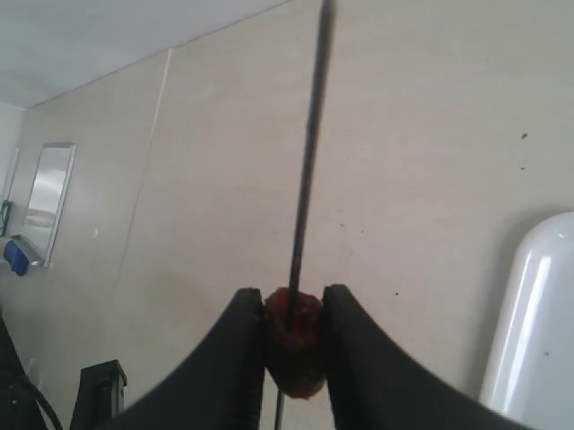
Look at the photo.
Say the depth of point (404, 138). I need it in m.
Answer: 0.331
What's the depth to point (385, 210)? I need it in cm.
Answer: 33.0
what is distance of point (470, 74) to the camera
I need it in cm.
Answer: 30.1
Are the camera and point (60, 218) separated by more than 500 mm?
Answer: yes
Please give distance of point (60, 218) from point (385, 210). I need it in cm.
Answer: 94.9
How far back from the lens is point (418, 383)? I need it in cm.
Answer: 7.2
